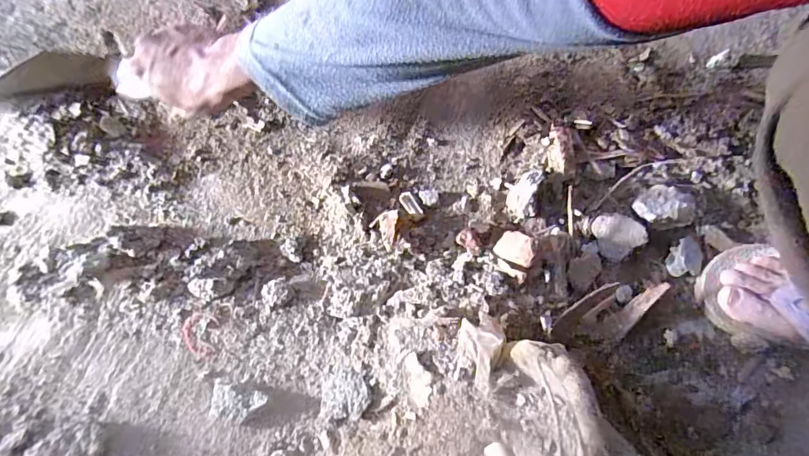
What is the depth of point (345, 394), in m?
0.425
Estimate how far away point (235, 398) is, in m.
0.433
